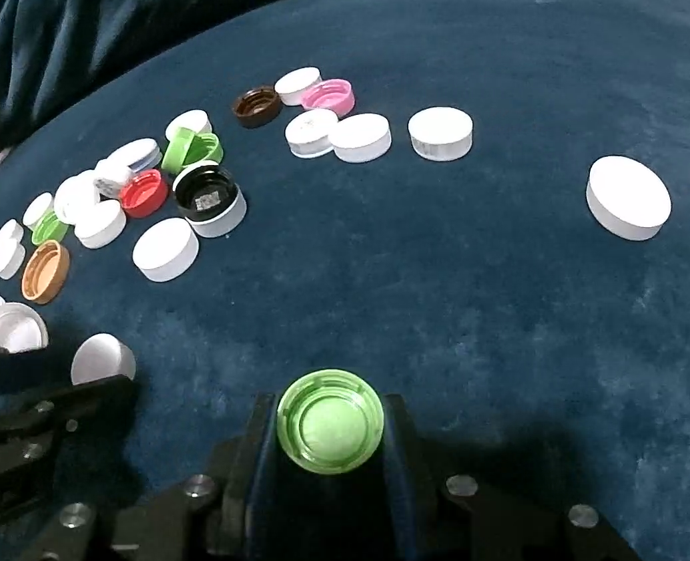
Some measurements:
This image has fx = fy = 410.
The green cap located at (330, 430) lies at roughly 10.7cm from the camera.
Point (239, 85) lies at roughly 27.3cm from the camera.
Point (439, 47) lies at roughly 24.7cm from the camera.
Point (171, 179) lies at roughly 22.3cm from the camera.
